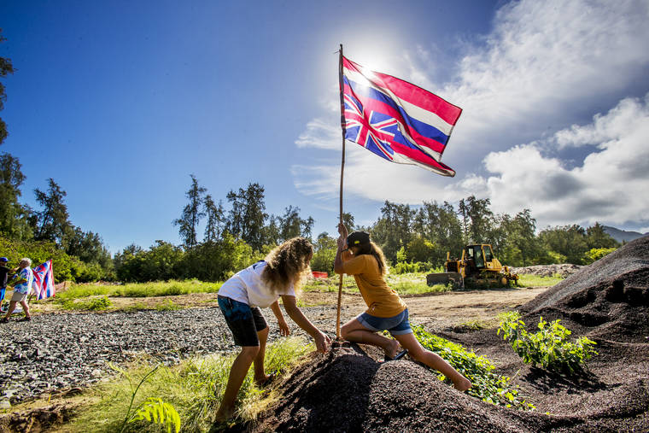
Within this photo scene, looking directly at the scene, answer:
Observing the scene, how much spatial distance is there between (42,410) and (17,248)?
68.3 ft

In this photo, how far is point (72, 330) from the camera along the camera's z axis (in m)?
6.99

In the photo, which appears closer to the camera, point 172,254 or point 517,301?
point 517,301

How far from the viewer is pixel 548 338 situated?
3.91 meters

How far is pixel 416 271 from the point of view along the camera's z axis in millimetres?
35844

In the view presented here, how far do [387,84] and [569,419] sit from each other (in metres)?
4.55

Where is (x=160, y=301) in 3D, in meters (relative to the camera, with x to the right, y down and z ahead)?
(-7.32, 3.82, 13.17)

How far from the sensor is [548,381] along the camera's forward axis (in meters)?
3.67

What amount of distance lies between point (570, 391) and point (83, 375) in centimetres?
627

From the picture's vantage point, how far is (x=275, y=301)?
2.99m

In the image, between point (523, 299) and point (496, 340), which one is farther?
point (523, 299)

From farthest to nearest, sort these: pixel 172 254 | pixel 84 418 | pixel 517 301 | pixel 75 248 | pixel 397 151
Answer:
pixel 75 248, pixel 172 254, pixel 517 301, pixel 397 151, pixel 84 418

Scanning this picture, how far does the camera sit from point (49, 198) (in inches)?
1651

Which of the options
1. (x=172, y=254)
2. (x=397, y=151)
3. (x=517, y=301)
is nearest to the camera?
(x=397, y=151)

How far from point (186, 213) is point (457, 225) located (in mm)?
48111

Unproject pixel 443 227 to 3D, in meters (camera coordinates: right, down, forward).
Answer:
(24.78, 2.31, 61.25)

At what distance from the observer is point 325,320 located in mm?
8695

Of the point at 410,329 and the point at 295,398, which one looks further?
the point at 410,329

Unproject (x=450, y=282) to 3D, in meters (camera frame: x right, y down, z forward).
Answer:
(8.62, 4.50, 20.14)

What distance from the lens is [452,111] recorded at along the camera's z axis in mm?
4559

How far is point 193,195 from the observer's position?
1692 inches

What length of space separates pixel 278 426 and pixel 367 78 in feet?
15.6

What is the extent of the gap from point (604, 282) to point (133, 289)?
770 inches
